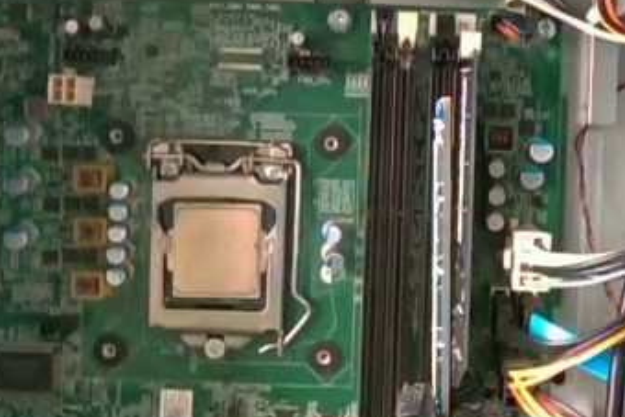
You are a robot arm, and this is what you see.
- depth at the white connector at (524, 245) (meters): 0.235
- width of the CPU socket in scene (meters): 0.050
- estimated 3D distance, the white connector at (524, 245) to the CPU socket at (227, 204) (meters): 0.102
